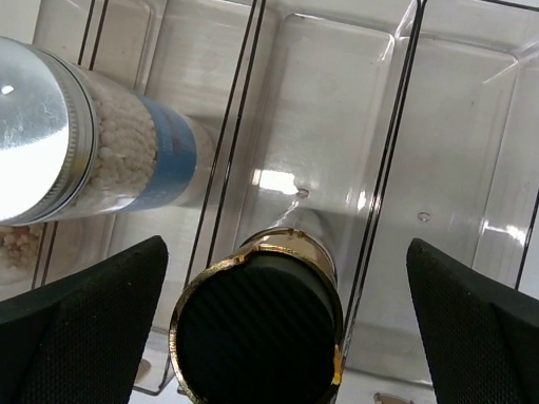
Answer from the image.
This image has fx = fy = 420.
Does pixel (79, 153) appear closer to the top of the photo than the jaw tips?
Yes.
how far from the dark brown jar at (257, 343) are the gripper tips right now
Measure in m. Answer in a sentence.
The distance separating the dark brown jar at (257, 343) from the fingertips is 0.053 m.
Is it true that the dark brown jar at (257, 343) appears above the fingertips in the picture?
No.
